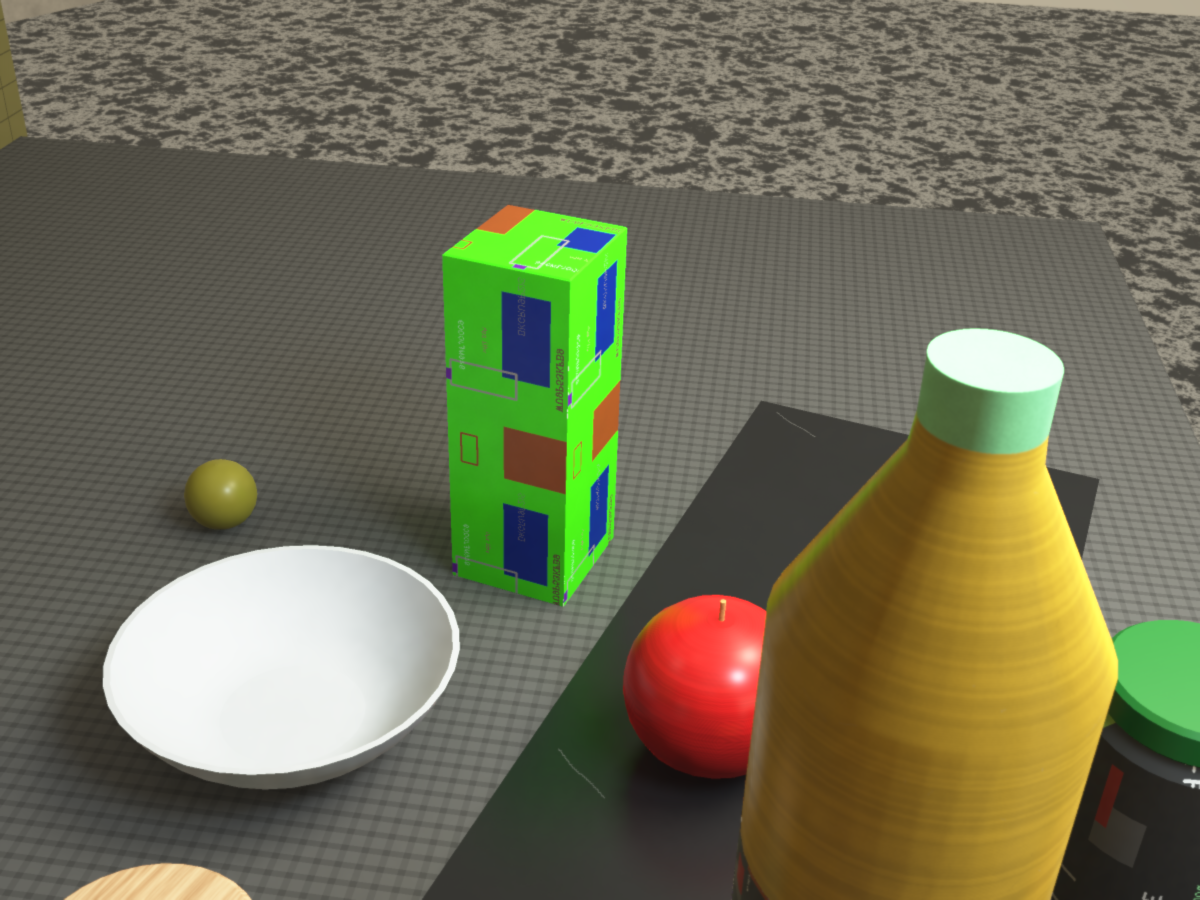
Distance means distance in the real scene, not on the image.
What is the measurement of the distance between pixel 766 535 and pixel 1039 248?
0.515m

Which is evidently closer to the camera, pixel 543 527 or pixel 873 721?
pixel 873 721

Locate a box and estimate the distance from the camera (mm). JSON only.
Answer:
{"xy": [533, 398], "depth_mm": 664}

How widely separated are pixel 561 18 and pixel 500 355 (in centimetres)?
389.0

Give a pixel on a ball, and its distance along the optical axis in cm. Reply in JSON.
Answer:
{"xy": [220, 494], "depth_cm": 75.0}

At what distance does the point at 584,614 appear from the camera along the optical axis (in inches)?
28.32

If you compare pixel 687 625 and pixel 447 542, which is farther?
pixel 447 542

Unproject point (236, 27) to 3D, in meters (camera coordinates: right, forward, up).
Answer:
(-1.099, 4.111, 1.278)

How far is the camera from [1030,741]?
12.29 inches

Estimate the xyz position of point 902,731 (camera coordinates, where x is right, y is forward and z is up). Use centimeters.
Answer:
(7.0, 31.3, -6.5)

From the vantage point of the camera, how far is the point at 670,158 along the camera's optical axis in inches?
128.04

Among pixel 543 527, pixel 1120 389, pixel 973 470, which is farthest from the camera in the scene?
pixel 1120 389

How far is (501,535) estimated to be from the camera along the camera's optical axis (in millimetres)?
716

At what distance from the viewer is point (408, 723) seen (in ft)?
1.913

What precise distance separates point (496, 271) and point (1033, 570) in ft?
1.228

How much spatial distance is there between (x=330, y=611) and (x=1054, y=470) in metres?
0.458

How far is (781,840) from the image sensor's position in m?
0.356

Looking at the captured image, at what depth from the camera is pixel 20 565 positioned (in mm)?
740

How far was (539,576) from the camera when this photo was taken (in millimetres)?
719
